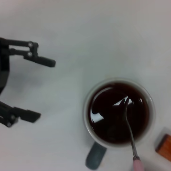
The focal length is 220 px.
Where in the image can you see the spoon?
(130, 133)

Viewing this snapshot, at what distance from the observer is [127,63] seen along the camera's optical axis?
325 millimetres

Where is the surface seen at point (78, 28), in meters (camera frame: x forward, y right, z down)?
(0.337, -0.011, -0.088)

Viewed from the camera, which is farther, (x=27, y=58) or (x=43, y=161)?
(x=43, y=161)

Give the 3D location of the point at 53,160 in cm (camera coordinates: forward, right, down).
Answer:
(32.1, -4.8, 11.1)

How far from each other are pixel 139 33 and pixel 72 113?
0.519 feet

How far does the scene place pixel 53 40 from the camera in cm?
33.9

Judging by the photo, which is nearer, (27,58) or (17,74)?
(27,58)

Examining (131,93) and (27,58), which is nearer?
(27,58)

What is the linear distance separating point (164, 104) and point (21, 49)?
0.23 meters

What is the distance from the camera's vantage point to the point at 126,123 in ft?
0.99

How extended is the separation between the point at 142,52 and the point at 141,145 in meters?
0.14

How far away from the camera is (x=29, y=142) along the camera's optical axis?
0.33 metres

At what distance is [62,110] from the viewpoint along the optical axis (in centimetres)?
32.7

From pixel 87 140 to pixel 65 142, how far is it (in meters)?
0.03

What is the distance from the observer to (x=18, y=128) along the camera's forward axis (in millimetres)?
331

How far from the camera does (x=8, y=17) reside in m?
0.35

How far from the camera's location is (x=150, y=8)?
1.081 feet
